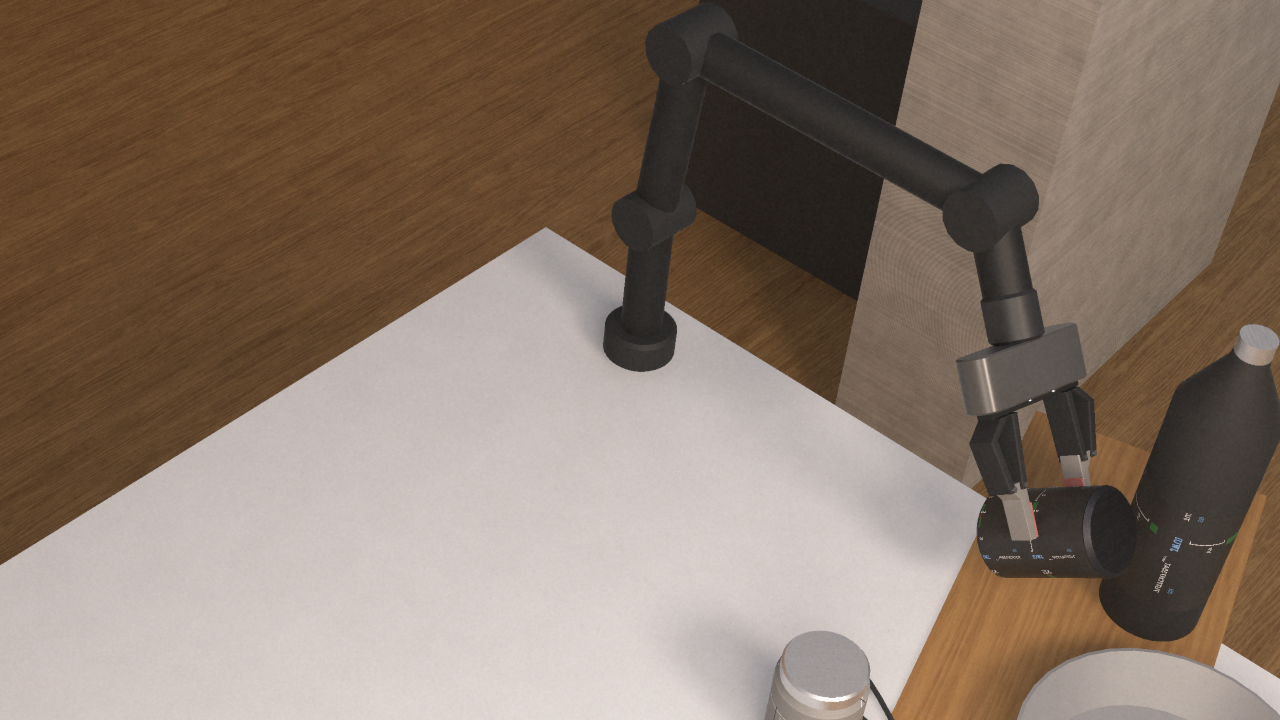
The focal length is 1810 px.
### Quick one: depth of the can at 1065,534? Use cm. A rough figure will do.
144 cm

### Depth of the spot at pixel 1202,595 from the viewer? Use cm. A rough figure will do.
153 cm

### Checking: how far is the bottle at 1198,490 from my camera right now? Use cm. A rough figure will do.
144 cm

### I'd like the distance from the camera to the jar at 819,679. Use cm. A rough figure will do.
137 cm

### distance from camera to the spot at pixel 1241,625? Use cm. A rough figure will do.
279 cm

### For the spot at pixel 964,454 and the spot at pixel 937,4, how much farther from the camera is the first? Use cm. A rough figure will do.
38 cm

